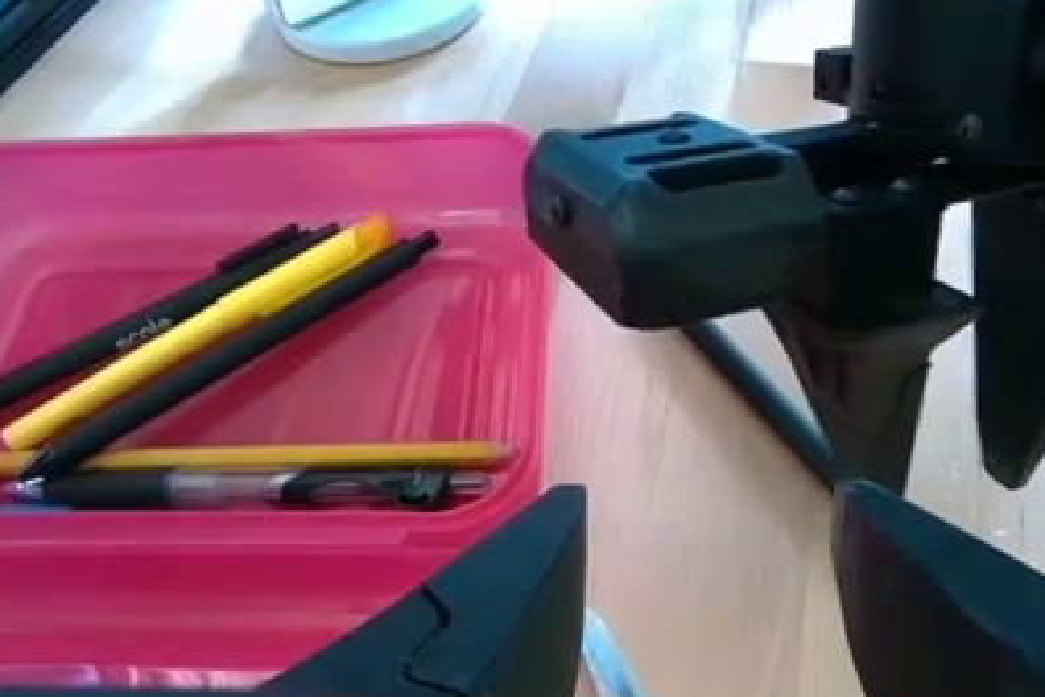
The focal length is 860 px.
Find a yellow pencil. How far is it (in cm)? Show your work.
Location: (333, 257)
Edges: (7, 441), (385, 226)
Apparent size = sqrt((385 - 7)^2 + (441 - 226)^2) = 435 px
Real size ≈ 13.2 cm
Depth = focal length * real size / apparent size = 860 * 13.2 / 435 = 26.1 cm
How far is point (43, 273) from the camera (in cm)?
31.1
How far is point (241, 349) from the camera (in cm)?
27.2
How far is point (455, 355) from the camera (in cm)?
28.4
